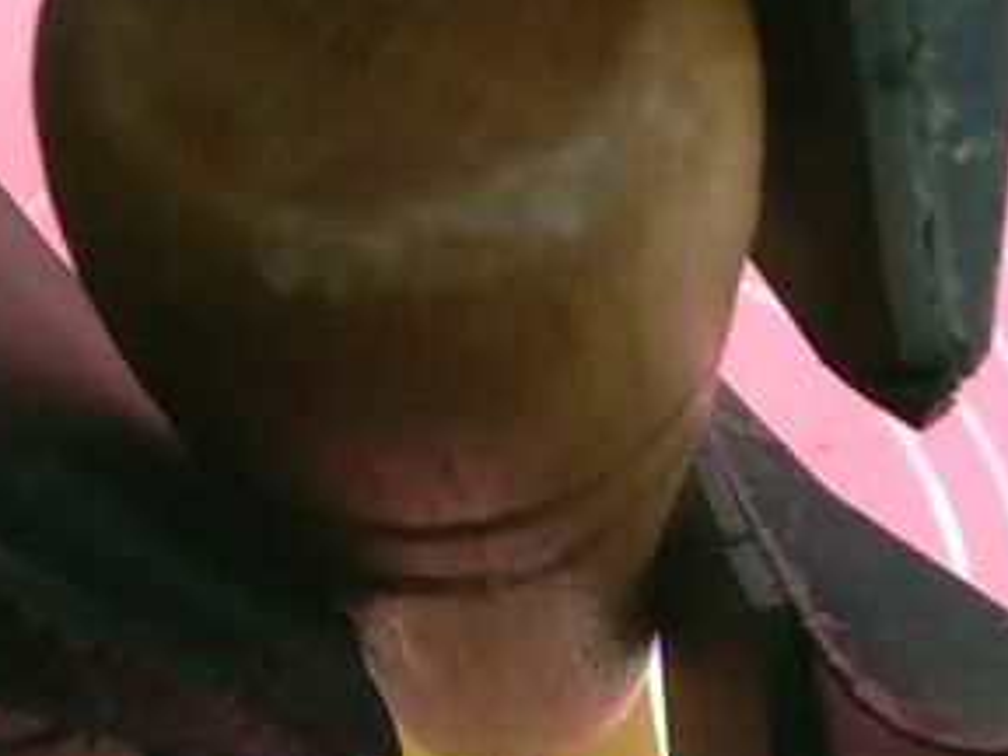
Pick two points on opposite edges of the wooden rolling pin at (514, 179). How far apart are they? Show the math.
Real size ≈ 2.7 cm
Endpoints: (181, 429), (747, 5)
Apparent size = √((747 - 181)² + (429 - 5)²) = 707 px
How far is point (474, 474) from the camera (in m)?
0.058
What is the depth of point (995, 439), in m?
0.265
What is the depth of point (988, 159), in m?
0.066
